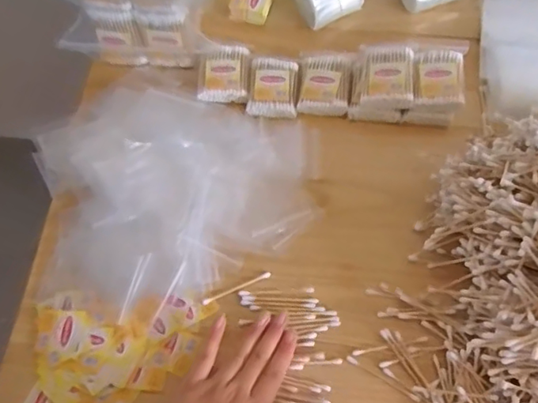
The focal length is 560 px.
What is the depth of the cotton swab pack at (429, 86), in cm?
61.5
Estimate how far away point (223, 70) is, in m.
0.631
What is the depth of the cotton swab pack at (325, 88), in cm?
63.1
